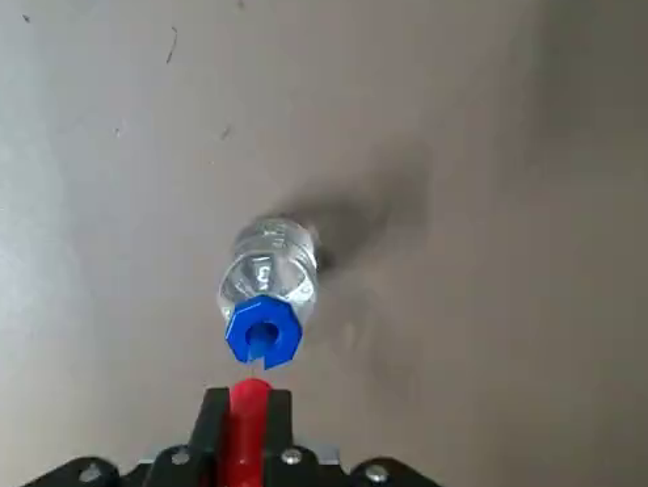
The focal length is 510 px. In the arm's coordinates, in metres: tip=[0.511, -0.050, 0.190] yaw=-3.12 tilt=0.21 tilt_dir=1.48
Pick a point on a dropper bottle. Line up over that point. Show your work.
Dropper bottle: pixel (276, 265)
Going straight down, the gripper lands at: (267, 274)
Offset right in the picture ≈ 0.004 m
Offset up in the picture ≈ -0.001 m
Picture right, in the arm's axes = (cos(yaw), sin(yaw)) = (cos(-3.12), sin(-3.12)) = (-1.000, -0.022)
Picture up, in the arm's axes = (-sin(yaw), cos(yaw)) = (0.022, -1.000)
Move = offset right · picture right + offset up · picture up = 0.004 · (-1.000, -0.022) + (-0.001) · (0.022, -1.000) = (-0.004, 0.001) m
Goal = tip + move = (0.511, -0.050) + (-0.004, 0.001) = (0.507, -0.049) m
Distance to move = √((-0.004)² + 0.001²) = 0.004 m
Lined up before moving (within 0.02 m)? 0.004 < 0.02, so yes
